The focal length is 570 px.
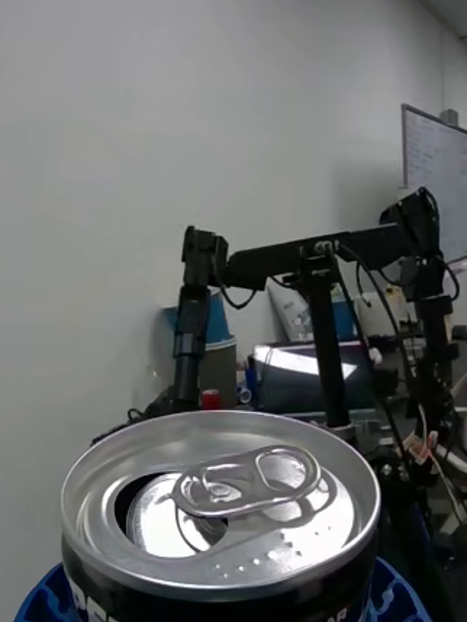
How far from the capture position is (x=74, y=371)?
158.5cm

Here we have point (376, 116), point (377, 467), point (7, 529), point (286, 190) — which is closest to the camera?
point (377, 467)

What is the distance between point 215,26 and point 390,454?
193.2 cm

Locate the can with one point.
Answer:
(224, 583)

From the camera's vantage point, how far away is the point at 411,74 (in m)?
4.091

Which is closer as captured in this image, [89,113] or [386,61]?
[89,113]

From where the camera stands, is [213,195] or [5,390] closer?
[5,390]

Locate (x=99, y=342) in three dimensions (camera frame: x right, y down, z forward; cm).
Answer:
(-39.4, 9.5, 166.8)

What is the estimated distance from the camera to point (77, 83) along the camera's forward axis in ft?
5.406

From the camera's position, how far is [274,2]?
8.461 feet

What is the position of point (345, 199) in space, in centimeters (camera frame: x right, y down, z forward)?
(60.2, -59.3, 315.4)

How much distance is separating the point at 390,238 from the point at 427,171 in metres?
2.923

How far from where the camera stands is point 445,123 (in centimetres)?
370.8

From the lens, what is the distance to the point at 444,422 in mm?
772

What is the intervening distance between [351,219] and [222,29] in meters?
1.306

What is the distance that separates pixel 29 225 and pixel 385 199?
264.1 centimetres

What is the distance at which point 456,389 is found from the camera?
1941 mm

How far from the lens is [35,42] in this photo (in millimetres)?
1538
